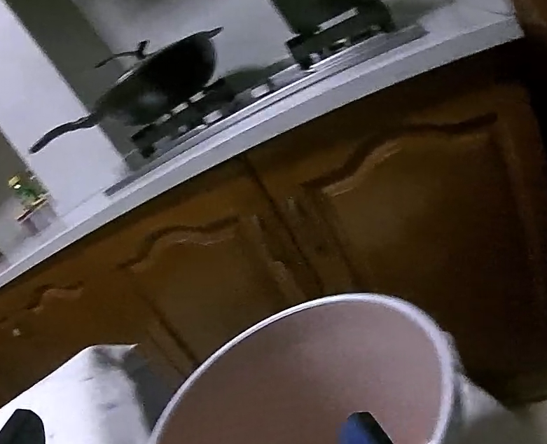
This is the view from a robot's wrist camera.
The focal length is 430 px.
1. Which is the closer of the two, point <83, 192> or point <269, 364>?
point <269, 364>
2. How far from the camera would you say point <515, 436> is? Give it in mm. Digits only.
363
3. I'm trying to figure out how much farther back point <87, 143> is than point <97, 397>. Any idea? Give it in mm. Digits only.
709
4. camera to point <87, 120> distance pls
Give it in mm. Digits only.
927
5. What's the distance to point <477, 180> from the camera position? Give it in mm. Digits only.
596
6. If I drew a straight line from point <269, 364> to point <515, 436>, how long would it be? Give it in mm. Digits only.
289
